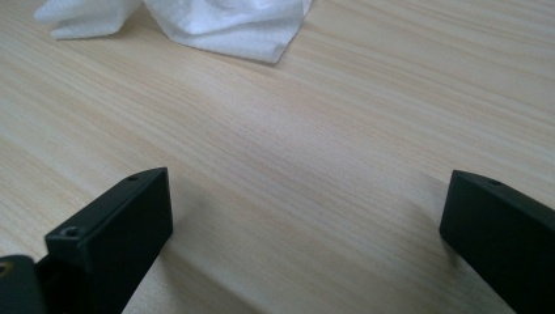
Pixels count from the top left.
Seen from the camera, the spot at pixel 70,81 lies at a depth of 12.7 centimetres.
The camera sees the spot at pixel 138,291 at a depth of 8.7 centimetres.
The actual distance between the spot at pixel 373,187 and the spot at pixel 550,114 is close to 8.8 centimetres.
